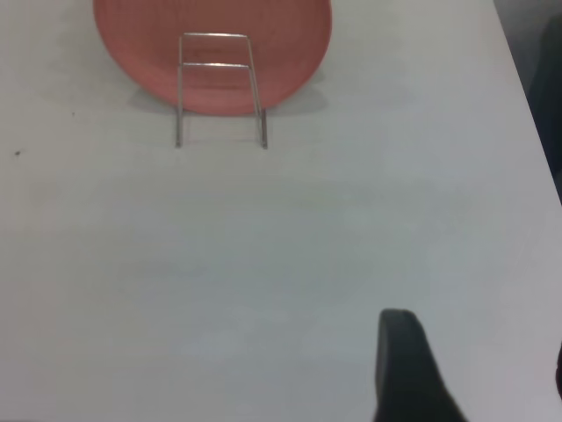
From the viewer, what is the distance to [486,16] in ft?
2.097

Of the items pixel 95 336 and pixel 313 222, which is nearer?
pixel 95 336

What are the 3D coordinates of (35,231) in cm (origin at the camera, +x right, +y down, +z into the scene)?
(-21.2, 1.4, 47.5)

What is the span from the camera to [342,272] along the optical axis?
1.527 ft

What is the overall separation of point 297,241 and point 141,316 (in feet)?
0.485

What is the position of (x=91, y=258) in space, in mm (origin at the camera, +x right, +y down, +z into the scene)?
(-159, 37, 464)

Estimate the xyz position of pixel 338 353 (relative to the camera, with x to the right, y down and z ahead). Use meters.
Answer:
(0.050, 0.111, 0.429)

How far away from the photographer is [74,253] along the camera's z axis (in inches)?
18.36

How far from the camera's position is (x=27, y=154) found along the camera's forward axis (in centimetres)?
51.8

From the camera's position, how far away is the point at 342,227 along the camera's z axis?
48.9cm

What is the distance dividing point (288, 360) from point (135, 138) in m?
0.265

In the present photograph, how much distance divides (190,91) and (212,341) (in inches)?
9.80

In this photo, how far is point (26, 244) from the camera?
1.539 feet

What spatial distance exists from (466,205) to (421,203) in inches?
1.65

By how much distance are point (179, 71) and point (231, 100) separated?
5.8cm

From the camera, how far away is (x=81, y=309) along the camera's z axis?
441 mm

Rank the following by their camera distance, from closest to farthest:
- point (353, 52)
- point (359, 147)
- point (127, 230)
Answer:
point (127, 230) → point (359, 147) → point (353, 52)

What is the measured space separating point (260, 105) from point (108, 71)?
0.569ft

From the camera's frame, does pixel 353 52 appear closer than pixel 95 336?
No

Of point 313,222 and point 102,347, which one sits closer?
point 102,347

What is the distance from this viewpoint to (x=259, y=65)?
20.47 inches

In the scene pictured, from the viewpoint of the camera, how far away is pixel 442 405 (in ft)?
0.284

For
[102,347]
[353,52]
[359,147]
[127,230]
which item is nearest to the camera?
[102,347]
